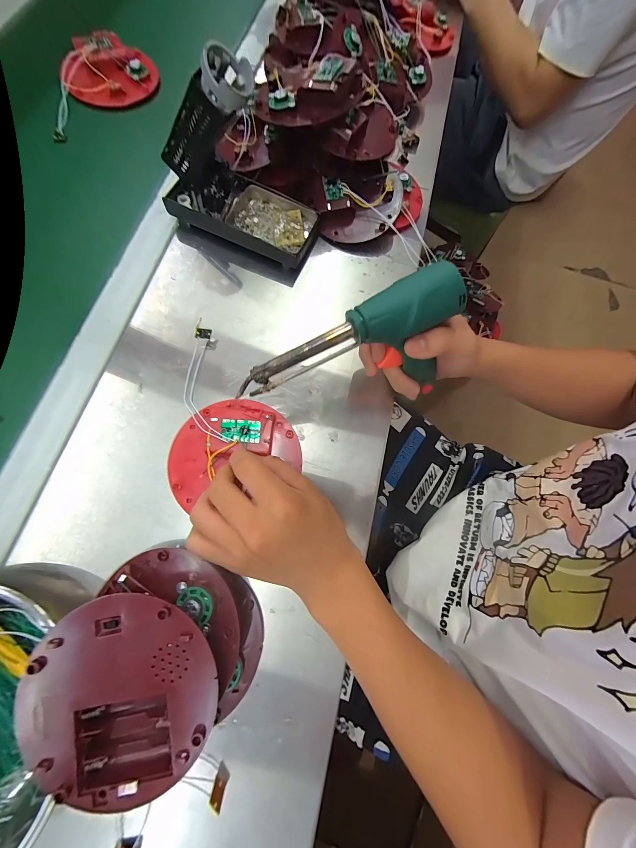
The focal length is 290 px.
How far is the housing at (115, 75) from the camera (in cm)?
39.1
